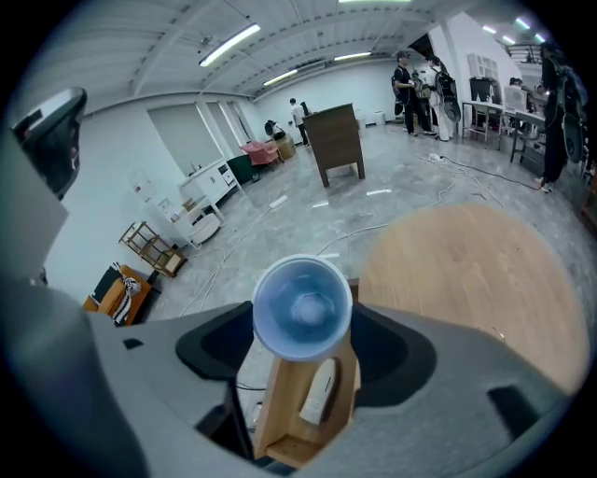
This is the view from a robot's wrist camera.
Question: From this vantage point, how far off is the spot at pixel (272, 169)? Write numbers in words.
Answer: Three hundred twenty-four centimetres.

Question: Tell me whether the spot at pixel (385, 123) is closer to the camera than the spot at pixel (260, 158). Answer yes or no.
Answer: No.

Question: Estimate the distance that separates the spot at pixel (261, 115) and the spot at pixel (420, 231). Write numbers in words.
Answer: Six hundred eighty-nine centimetres.

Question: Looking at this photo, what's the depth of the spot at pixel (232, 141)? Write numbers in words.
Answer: Three hundred sixty-six centimetres.

